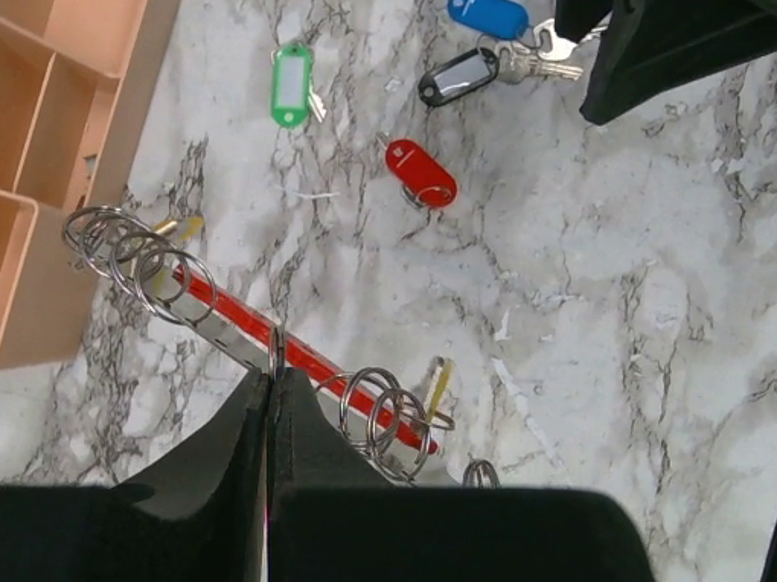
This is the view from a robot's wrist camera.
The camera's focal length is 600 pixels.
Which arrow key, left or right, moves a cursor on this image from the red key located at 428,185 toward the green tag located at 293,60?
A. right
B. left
B
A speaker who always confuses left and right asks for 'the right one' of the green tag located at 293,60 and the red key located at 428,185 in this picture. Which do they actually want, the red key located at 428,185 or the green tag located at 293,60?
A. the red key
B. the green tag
B
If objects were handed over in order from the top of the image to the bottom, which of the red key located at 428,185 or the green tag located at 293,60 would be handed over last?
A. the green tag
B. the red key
B
